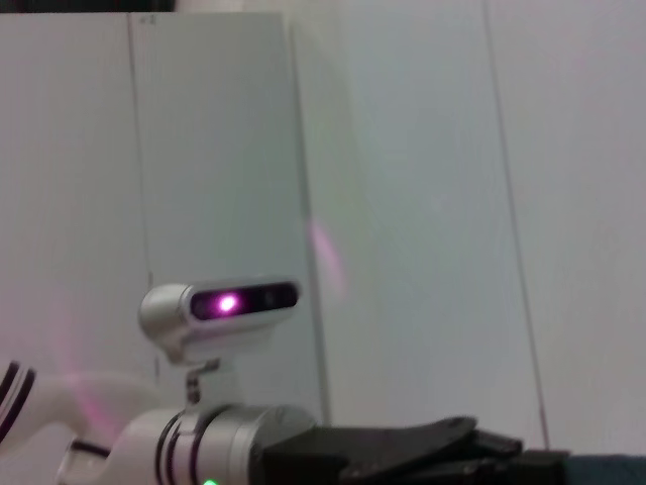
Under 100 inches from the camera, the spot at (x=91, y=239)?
Yes.
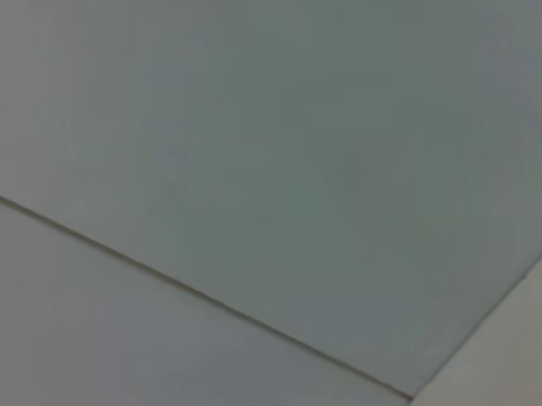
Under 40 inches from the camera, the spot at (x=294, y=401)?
Yes.
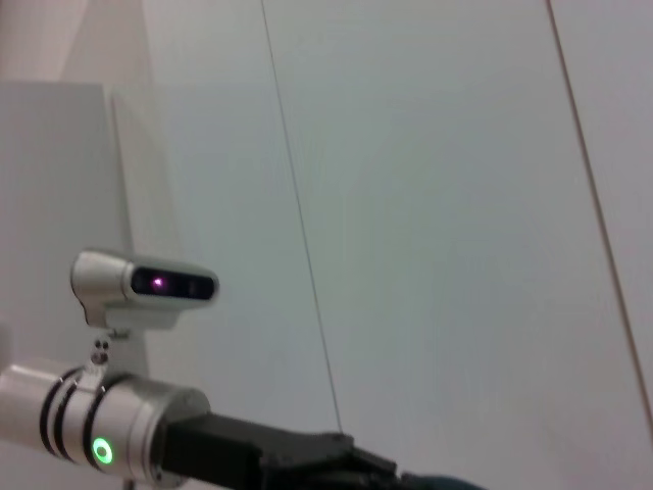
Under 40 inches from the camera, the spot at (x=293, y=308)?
Yes.
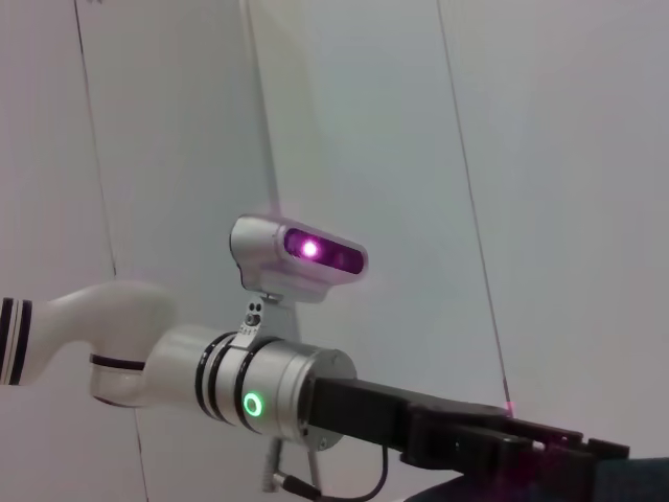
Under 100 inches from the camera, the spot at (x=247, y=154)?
Yes.
